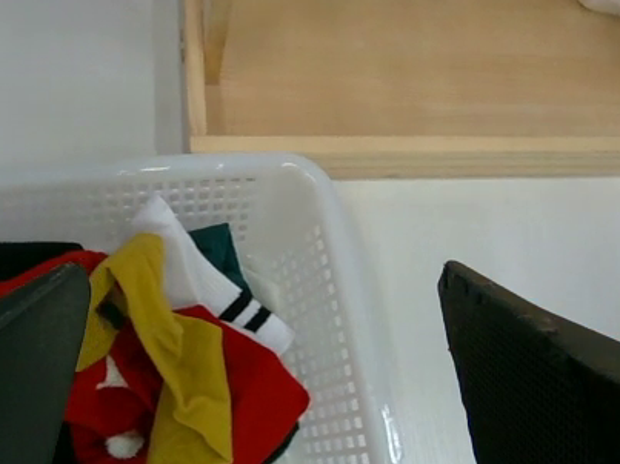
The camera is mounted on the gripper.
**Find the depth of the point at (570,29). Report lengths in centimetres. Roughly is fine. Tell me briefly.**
Measured from the camera, the point at (570,29) is 65 centimetres away.

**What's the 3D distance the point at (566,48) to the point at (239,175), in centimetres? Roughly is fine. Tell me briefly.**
Between the point at (566,48) and the point at (239,175), the distance is 42 centimetres.

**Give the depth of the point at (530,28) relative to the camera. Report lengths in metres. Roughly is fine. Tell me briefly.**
The point at (530,28) appears at a camera distance of 0.64 metres.

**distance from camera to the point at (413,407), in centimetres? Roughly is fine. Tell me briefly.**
The depth of the point at (413,407) is 47 centimetres.

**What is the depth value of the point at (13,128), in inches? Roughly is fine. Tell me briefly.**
The depth of the point at (13,128) is 19 inches.

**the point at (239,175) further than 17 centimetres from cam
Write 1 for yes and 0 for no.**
1

